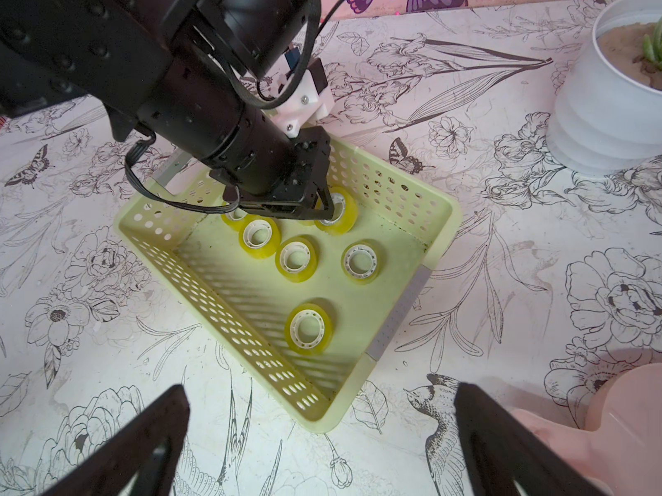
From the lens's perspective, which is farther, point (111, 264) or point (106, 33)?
point (111, 264)

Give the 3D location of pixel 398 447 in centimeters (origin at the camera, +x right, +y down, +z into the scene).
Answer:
(6.1, 16.9, 25.7)

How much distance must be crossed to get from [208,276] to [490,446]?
0.328 m

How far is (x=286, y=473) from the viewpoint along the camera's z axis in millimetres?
262

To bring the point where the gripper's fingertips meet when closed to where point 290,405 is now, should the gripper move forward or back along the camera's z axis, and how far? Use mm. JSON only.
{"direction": "forward", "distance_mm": 109}

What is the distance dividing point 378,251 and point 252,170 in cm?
17.3

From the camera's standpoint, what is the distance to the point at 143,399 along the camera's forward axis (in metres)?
0.302

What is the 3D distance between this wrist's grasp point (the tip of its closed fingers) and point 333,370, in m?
0.202

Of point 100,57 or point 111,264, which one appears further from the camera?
point 111,264

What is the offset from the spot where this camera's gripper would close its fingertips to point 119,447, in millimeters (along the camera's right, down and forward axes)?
(-50, -4, -28)

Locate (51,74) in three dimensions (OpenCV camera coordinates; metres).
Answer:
(-0.110, -0.064, 0.106)

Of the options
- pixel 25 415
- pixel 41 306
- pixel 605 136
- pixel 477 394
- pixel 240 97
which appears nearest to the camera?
pixel 477 394

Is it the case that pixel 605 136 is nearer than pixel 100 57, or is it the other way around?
pixel 100 57

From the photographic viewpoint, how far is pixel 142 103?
13.5 cm

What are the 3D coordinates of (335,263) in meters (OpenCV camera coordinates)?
(0.004, 0.017, 0.326)

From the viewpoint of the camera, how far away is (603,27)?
0.888 ft

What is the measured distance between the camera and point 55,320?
352 mm

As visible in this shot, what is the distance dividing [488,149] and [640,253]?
0.581ft

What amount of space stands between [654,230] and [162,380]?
539 millimetres

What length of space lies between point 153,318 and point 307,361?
0.652ft

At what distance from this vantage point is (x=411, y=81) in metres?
0.411

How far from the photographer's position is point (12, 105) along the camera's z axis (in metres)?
0.105

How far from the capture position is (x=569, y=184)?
322mm

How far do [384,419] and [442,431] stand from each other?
0.052m

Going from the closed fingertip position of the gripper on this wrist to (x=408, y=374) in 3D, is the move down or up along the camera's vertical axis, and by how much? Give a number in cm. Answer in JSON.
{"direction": "down", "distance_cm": 6.5}

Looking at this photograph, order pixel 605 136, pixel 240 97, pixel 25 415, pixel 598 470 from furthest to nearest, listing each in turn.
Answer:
1. pixel 25 415
2. pixel 605 136
3. pixel 598 470
4. pixel 240 97

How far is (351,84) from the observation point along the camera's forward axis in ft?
1.400
